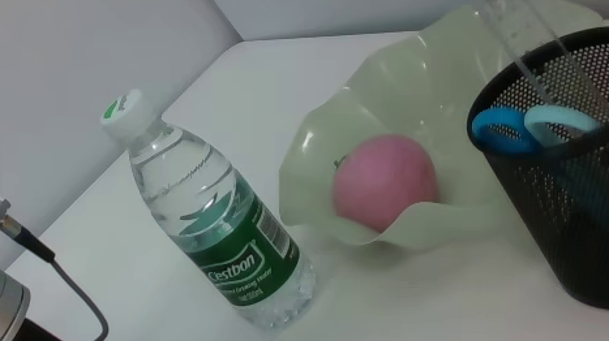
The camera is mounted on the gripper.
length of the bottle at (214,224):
180 millimeters
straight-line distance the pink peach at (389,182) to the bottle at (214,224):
108 millimeters
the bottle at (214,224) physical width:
59 millimeters
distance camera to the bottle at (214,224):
472 millimeters
